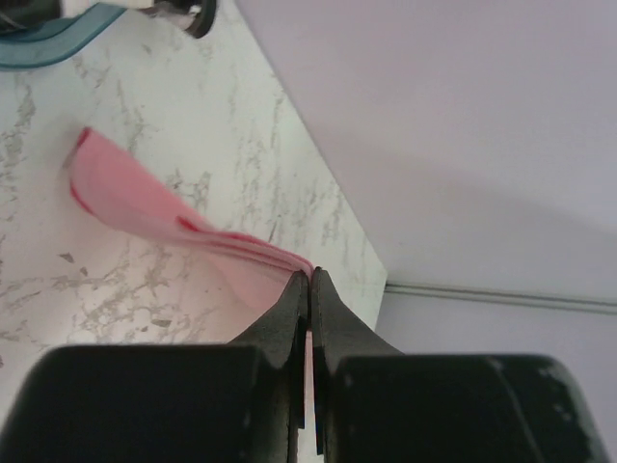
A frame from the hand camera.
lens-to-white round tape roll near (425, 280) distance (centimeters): Not in this picture.
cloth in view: Yes.
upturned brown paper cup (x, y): Upturned brown paper cup not visible.
